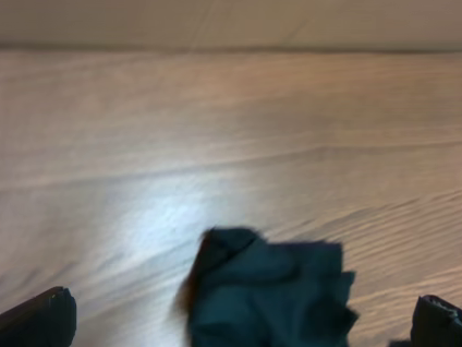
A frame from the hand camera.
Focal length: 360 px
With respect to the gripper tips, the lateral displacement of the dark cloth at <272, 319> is 3 cm to the right.
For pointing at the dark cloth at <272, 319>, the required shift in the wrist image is down.
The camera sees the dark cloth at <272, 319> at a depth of 42 cm.
